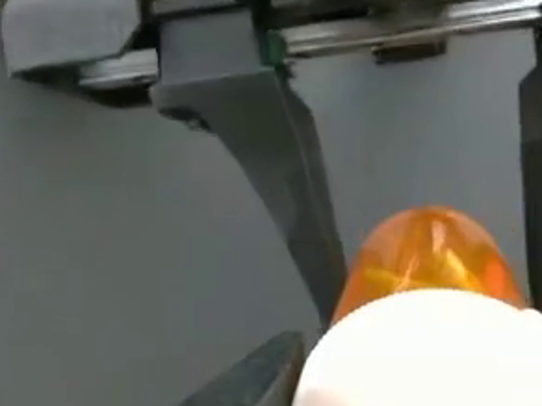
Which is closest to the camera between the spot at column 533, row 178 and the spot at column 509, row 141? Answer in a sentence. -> The spot at column 533, row 178 is the nearer one.
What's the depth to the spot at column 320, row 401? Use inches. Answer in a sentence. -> It's 3in away.
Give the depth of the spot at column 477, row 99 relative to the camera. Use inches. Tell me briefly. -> 17in from the camera.
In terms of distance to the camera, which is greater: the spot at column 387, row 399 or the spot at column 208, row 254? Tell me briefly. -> The spot at column 208, row 254, by depth.
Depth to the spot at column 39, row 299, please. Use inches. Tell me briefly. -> Around 13in.
